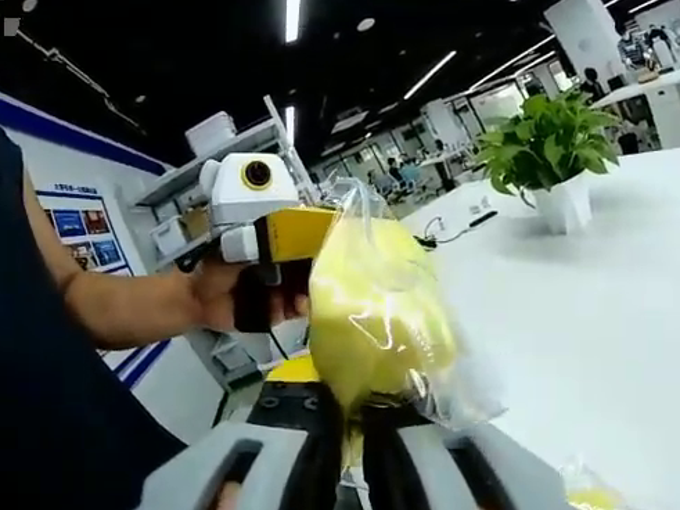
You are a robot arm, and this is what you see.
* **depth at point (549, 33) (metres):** 3.15
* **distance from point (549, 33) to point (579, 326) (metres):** 6.12
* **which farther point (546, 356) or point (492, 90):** point (492, 90)
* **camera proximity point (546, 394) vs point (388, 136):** point (546, 394)
